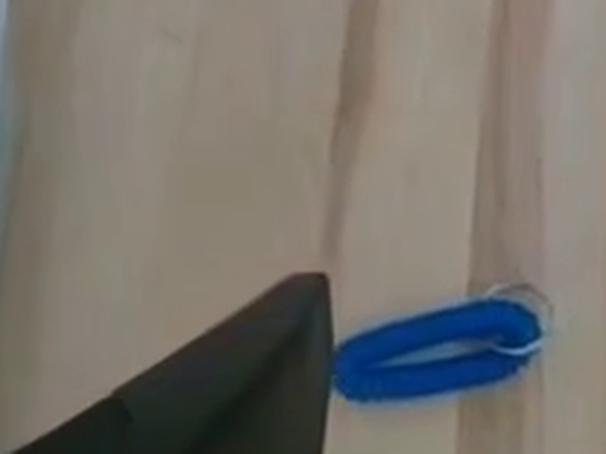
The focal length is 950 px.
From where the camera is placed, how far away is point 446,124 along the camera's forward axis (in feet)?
0.995

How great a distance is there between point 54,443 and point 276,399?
2.1 cm

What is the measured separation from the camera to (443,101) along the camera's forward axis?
1.000 ft

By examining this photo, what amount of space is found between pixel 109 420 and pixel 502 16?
10.56 inches

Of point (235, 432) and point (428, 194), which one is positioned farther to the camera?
point (428, 194)

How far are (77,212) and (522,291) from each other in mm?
135

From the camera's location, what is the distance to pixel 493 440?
0.282m

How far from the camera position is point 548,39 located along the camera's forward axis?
0.315 meters

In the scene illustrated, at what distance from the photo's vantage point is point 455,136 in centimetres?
30.3

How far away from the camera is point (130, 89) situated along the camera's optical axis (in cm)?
29.3

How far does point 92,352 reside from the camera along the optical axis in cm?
27.4

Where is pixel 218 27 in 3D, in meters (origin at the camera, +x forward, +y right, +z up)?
(0.301, -0.026, 0.063)

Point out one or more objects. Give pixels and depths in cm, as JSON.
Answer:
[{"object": "blue keychain", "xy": [440, 344], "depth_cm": 28.3}]

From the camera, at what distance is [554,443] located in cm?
28.4

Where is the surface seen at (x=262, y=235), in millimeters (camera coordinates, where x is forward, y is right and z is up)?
(287, -11, -2)

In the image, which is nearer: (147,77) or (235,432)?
(235,432)

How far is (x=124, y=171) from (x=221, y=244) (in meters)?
0.035
